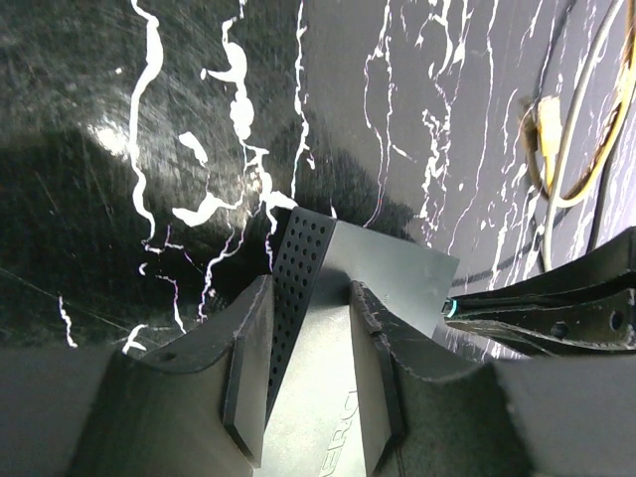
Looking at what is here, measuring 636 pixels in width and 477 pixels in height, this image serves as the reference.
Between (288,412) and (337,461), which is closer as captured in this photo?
(288,412)

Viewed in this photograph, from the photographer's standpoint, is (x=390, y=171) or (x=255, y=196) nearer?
(x=255, y=196)

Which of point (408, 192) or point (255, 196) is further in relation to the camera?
point (408, 192)

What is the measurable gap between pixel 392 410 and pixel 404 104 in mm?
145

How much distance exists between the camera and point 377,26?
0.15 meters

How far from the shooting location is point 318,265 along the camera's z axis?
13.6 cm

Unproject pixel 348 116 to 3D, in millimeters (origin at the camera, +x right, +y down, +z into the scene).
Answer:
(12, -51, 157)

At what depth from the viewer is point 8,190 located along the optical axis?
0.305 ft

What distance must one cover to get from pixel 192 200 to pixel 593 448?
11.7 centimetres

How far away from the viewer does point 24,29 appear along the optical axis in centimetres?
8.7

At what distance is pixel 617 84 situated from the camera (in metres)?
0.36

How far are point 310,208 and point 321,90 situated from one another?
45 millimetres

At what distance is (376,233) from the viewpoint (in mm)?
151

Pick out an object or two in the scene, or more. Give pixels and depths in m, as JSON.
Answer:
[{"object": "box", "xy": [333, 339], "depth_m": 0.150}]

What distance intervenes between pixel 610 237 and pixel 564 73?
0.36 meters

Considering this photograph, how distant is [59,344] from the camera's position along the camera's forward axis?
4.36 inches

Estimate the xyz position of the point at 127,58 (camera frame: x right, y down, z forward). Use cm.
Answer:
(-5.1, -4.9, 10.1)

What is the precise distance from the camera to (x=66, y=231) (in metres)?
0.10
